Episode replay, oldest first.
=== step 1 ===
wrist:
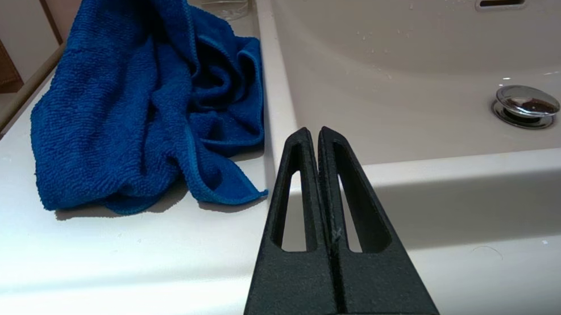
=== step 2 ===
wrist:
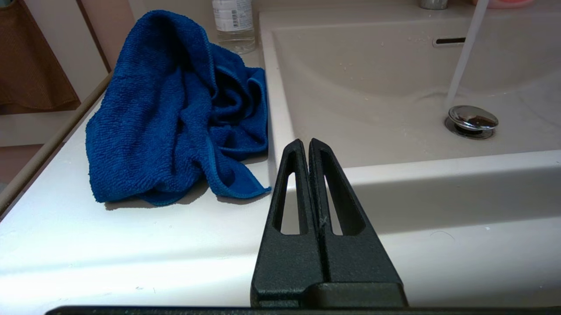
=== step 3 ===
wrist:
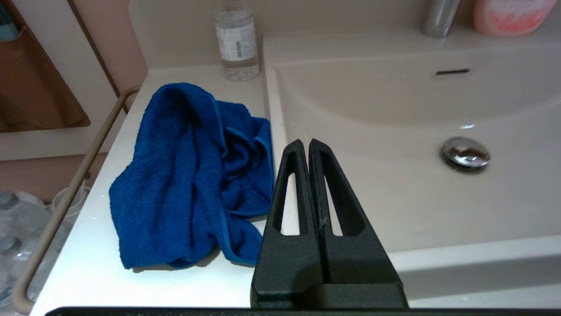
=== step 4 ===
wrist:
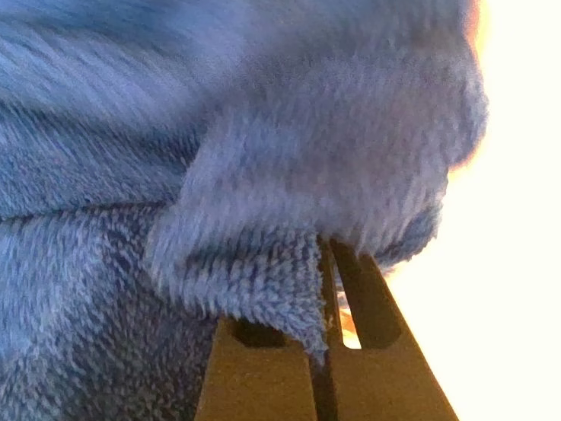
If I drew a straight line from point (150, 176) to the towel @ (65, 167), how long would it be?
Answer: 2.5 centimeters.
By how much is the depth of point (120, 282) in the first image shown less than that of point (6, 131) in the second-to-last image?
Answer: 41.3 centimeters.
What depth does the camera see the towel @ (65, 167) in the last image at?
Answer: 14.0 centimeters.
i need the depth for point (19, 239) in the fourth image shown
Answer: 13.9 centimeters.
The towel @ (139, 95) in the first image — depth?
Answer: 25.0 centimeters.
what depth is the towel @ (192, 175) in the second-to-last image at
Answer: 28.0 centimeters.
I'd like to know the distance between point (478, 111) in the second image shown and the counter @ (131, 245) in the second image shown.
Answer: 48.3 centimeters.
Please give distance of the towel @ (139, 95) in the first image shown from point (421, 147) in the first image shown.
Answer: 26.5 centimeters.
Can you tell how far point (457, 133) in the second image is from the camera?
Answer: 40.6 centimeters.
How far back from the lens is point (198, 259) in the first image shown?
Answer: 20.4 centimeters.
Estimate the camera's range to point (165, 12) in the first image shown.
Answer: 27.1 centimeters.
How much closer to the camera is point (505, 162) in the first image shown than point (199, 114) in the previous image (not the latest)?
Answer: 10.3 centimeters.
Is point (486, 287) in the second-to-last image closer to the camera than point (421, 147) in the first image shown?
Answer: Yes.
